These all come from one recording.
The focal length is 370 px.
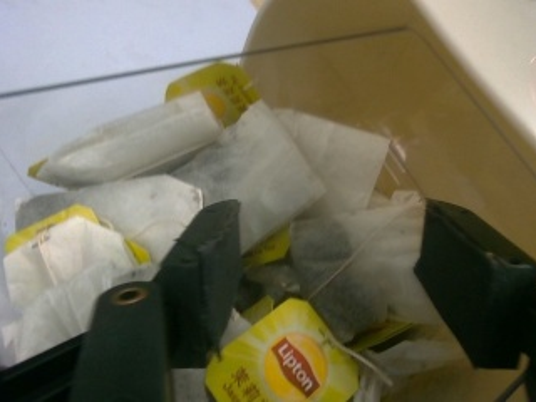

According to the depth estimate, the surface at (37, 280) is 3.6 inches from the camera.
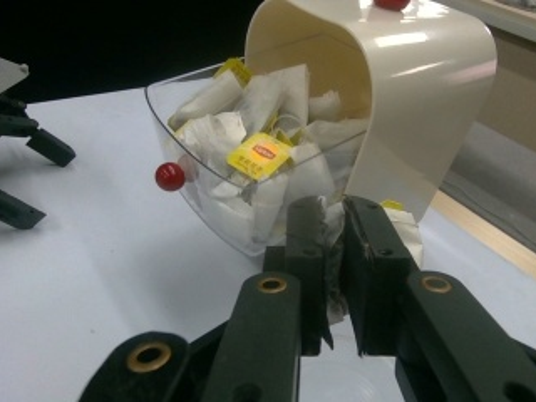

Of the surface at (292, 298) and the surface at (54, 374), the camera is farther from the surface at (54, 374).
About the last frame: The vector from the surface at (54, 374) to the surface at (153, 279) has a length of 3.6 inches.
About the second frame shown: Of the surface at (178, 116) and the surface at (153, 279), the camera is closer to the surface at (178, 116).
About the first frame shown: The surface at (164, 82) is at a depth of 12.7 inches.
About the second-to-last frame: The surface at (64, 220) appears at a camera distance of 4.1 inches.
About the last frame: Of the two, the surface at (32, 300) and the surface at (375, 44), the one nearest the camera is the surface at (375, 44).
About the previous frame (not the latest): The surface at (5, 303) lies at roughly 8.0 inches from the camera.
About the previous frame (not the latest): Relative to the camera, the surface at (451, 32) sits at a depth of 2.7 inches.
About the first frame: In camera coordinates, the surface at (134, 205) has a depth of 4.2 inches.
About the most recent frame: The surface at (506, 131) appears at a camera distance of 57.4 inches.
